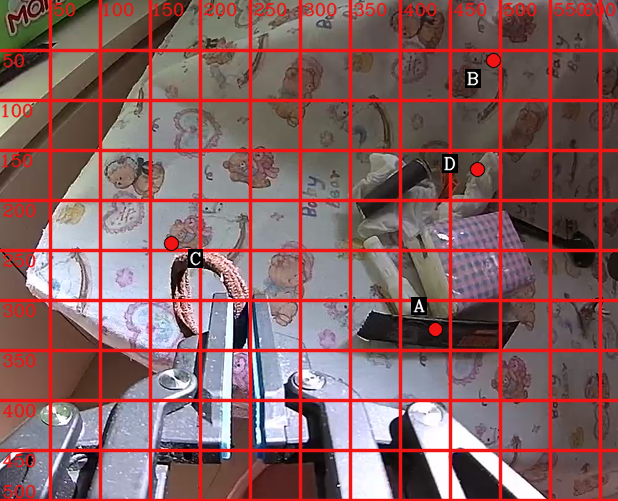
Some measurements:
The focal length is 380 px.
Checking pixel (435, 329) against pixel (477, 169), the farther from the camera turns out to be pixel (477, 169).
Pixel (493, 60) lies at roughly 0.216 meters from the camera.
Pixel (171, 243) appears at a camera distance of 0.199 meters.
